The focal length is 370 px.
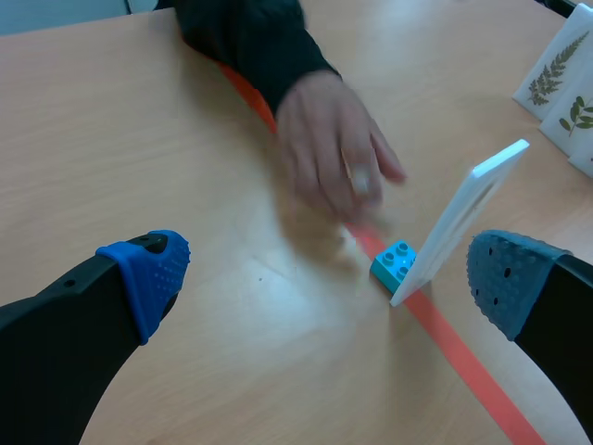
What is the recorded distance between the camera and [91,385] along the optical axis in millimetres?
77

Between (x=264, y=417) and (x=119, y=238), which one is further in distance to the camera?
(x=119, y=238)

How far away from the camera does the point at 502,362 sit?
262 mm

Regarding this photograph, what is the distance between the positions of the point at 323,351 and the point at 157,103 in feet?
1.012

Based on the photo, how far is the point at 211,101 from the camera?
15.60 inches

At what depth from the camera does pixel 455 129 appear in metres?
0.400

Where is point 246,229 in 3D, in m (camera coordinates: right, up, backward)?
(-0.044, 0.000, -0.310)

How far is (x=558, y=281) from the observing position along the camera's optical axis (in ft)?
0.255

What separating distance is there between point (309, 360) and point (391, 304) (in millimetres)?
77

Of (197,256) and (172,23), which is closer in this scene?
(197,256)

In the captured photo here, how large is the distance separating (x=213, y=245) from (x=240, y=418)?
0.431 feet

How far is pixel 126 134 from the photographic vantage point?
36.0cm

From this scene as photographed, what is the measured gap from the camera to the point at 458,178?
1.178ft

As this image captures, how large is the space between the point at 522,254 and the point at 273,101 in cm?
29.3

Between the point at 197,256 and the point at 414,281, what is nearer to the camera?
the point at 414,281

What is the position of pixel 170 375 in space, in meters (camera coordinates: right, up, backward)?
(-0.087, -0.098, -0.243)

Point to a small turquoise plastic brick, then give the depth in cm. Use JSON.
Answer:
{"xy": [394, 263], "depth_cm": 28.1}

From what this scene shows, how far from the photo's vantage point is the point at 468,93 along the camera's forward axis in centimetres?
43.8
